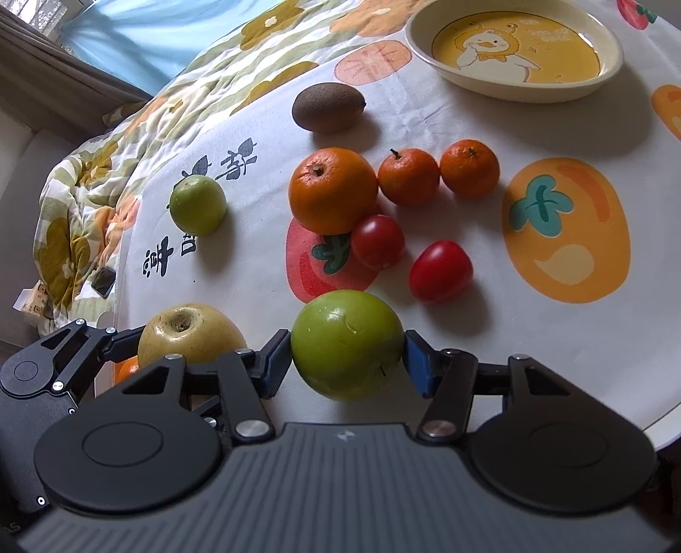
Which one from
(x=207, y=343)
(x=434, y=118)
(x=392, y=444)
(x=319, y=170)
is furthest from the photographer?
(x=434, y=118)

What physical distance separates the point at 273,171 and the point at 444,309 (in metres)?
0.186

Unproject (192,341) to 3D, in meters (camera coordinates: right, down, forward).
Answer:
(-0.082, 0.043, 0.154)

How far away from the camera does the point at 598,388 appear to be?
4.52 inches

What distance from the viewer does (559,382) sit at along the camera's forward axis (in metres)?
0.068

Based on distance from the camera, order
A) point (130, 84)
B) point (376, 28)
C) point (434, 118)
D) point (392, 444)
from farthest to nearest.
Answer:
point (130, 84), point (376, 28), point (434, 118), point (392, 444)

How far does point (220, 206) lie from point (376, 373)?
20.2 cm

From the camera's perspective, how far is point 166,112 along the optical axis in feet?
2.856

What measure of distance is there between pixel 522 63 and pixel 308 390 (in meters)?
0.302

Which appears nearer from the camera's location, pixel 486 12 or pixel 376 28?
pixel 486 12

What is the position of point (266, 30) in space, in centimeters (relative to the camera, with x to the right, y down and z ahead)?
(-26.8, -79.8, 85.4)

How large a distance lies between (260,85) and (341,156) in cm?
66.8

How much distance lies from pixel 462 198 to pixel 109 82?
5.728 feet

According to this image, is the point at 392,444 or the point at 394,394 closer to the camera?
the point at 392,444

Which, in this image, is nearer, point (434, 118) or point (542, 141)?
point (542, 141)

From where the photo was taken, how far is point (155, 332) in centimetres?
15.6

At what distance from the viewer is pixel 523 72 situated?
195mm

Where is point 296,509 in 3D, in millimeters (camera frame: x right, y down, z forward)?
(-7, 38, 37)

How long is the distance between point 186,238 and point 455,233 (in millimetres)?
244

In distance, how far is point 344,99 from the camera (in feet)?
0.745

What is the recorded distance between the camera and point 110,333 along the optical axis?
15.9 cm

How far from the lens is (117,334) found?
0.165 meters

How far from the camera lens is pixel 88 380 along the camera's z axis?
5.12 inches
